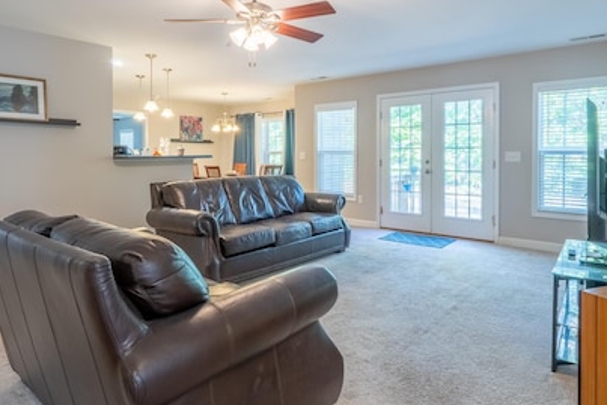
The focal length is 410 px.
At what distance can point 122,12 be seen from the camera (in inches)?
133

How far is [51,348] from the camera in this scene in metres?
1.55

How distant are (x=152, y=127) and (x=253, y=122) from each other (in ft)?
7.49

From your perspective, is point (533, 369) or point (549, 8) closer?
point (533, 369)

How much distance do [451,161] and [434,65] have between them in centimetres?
136

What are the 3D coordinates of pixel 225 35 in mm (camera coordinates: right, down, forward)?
(-807, -1734, 4076)

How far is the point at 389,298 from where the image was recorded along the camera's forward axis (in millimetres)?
3323

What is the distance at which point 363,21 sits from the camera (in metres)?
3.70

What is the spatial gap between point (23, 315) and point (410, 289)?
9.03 feet

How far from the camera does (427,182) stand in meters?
5.87

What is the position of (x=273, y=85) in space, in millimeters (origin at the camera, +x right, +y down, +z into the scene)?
(-542, -2139, 7219)

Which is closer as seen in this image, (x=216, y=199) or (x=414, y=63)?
(x=216, y=199)

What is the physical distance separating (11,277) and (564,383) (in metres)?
2.56

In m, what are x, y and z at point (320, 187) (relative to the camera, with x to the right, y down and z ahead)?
(0.29, -0.29, 7.14)

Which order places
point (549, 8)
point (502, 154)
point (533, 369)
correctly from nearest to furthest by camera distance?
point (533, 369), point (549, 8), point (502, 154)

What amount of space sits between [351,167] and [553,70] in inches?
122

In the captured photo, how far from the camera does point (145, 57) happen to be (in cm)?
509

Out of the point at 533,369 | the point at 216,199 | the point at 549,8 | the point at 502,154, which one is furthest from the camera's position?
the point at 502,154

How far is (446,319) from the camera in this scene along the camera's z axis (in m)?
2.93

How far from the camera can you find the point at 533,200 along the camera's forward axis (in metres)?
5.03

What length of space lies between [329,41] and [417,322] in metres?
3.02

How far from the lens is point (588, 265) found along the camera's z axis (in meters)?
2.31
